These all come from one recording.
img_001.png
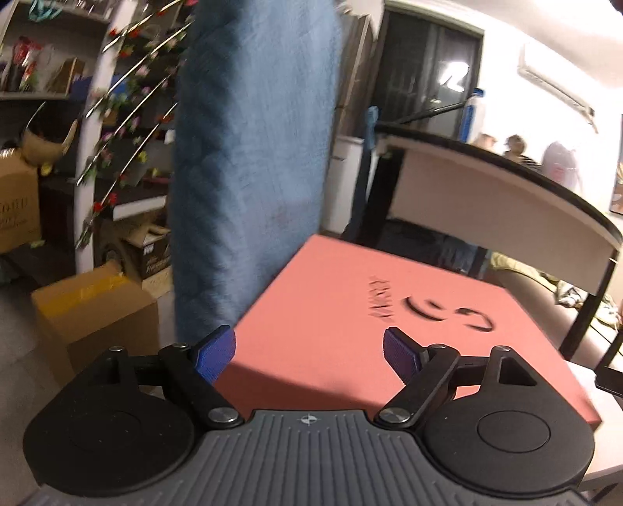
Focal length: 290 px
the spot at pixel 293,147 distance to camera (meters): 0.291
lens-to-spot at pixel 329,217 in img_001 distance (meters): 2.019
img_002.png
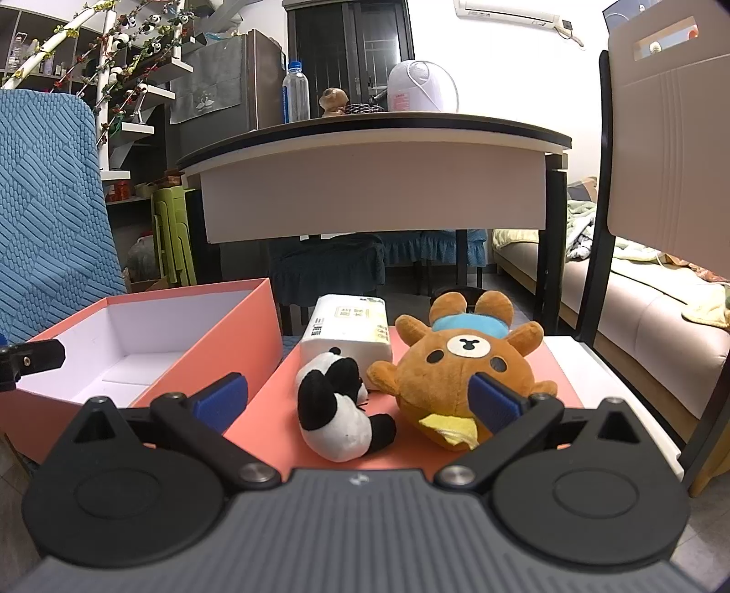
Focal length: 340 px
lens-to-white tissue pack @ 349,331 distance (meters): 0.326
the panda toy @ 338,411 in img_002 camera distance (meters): 0.220
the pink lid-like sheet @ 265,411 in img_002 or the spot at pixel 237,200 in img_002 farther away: spot at pixel 237,200 in img_002
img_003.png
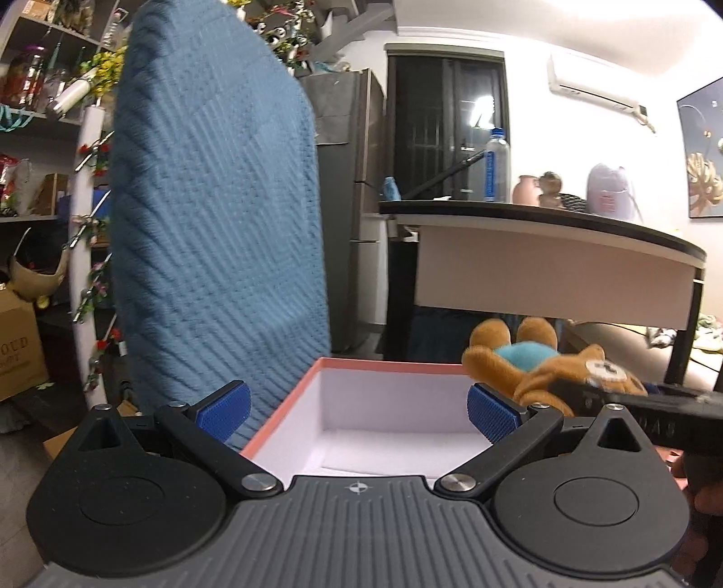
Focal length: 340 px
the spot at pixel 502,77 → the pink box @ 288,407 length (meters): 2.725
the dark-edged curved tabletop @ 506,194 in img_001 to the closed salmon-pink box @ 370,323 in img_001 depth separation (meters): 0.264
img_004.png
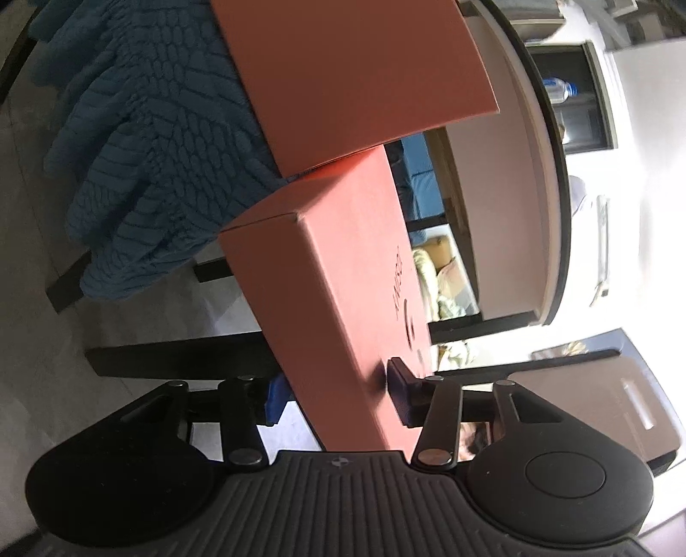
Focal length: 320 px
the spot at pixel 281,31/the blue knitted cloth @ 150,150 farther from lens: blue knitted cloth @ 150,150
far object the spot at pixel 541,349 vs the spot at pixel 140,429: spot at pixel 541,349
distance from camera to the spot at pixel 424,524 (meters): 0.042
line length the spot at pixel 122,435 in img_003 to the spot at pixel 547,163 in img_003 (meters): 2.639
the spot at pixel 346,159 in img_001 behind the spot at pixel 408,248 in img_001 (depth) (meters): 0.765
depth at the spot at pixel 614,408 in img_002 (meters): 0.068
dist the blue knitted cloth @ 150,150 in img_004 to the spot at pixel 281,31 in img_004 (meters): 0.111
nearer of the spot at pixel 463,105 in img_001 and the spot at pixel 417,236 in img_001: spot at pixel 417,236 in img_001
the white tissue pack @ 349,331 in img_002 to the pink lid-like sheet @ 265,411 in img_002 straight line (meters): 0.111
